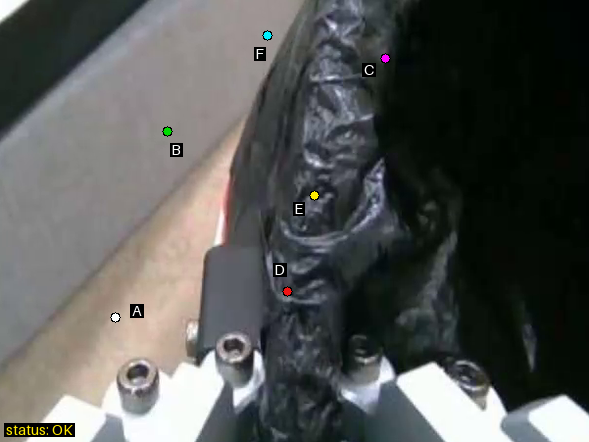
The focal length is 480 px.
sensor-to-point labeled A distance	497 millimetres
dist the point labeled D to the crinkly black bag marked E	16 millimetres
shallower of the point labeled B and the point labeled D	the point labeled D
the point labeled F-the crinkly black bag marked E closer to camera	the crinkly black bag marked E
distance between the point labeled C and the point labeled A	454 millimetres
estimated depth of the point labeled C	112 millimetres
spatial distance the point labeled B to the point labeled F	233 millimetres
